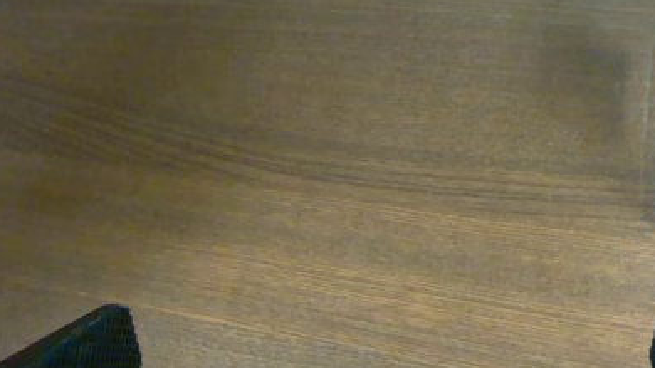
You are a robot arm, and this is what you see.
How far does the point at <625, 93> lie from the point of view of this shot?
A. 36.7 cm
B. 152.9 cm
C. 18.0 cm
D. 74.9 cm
A. 36.7 cm
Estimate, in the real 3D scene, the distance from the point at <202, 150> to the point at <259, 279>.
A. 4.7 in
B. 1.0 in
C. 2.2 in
A. 4.7 in
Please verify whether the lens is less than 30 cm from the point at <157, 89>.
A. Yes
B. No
B. No
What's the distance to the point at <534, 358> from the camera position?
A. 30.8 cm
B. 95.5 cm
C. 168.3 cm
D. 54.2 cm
A. 30.8 cm
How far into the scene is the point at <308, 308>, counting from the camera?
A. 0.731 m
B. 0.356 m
B. 0.356 m
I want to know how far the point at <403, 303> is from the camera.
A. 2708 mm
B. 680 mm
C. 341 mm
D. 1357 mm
C. 341 mm
